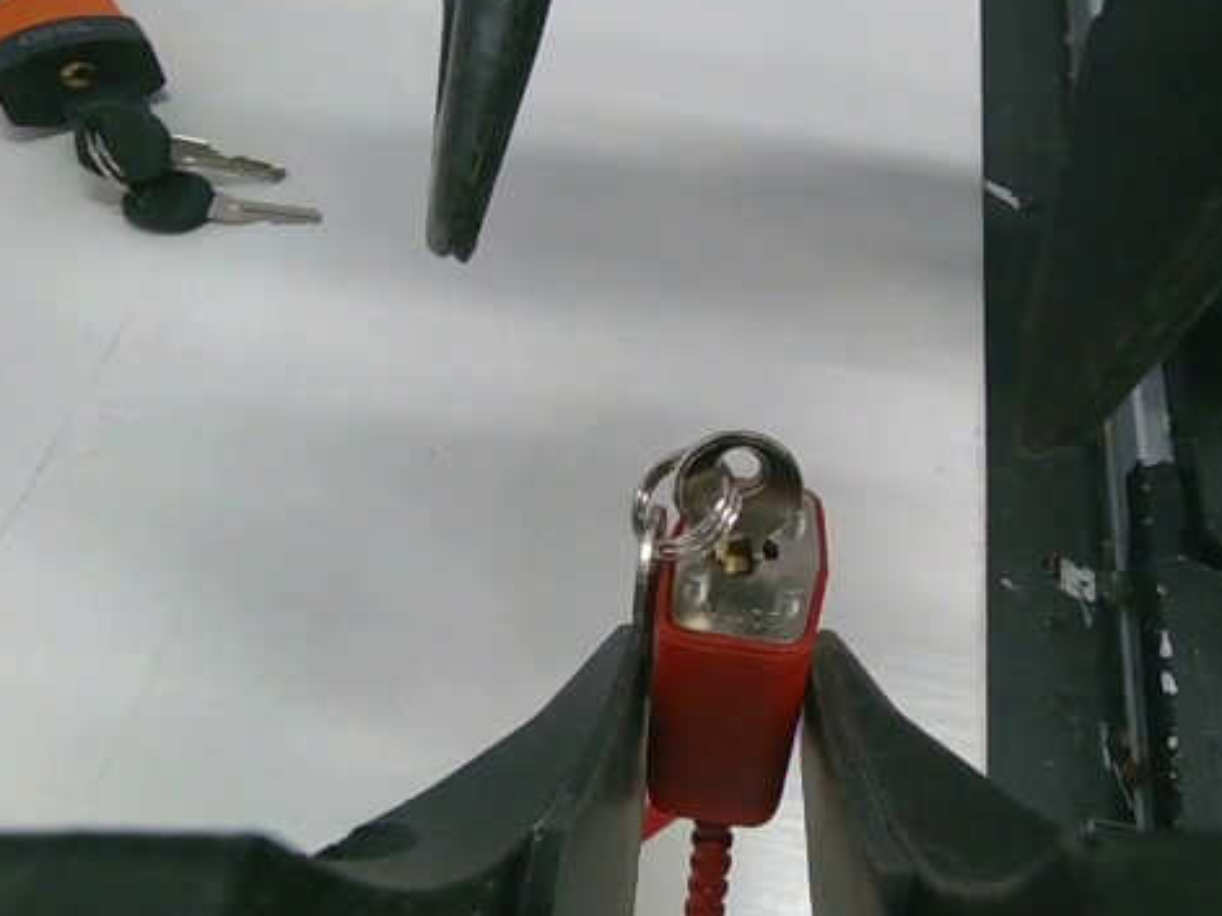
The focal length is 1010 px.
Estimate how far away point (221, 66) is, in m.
0.330
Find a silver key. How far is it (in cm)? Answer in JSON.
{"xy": [190, 151], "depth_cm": 29.9}
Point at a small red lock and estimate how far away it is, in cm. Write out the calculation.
Location: (732, 631)
Edges: (655, 640), (811, 668)
Apparent size = sqrt((811 - 655)**2 + (668 - 640)**2) = 158 px
Actual size ~ 1.7 cm
Distance = focal length * actual size / apparent size = 1010 * 1.7 / 158 = 10.9 cm
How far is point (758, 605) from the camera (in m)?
0.112
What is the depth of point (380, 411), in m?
0.265
